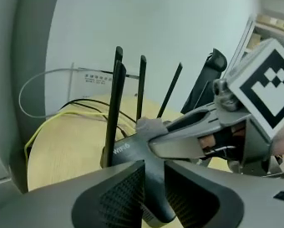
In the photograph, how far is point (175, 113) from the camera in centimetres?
58.6

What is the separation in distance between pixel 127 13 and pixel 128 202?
21.13 inches

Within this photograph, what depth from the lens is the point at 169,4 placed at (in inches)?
16.91

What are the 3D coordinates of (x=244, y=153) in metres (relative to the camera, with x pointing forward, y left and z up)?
(0.098, -0.097, -0.041)

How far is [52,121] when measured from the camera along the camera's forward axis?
0.988ft

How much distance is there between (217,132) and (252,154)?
0.138 ft

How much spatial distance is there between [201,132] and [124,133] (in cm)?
24.6

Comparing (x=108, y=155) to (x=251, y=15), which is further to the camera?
(x=251, y=15)

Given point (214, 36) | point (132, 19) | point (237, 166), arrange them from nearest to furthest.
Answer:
point (237, 166)
point (132, 19)
point (214, 36)

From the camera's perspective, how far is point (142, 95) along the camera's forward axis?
0.265m

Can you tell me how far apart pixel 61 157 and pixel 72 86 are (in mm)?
315

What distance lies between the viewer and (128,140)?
0.285m

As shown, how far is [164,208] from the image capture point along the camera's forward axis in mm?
179

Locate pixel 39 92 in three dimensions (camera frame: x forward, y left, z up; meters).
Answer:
(0.412, 0.389, 0.068)

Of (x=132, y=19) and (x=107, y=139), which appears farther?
(x=132, y=19)

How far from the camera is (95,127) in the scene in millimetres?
346

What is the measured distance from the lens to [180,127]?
0.190 metres
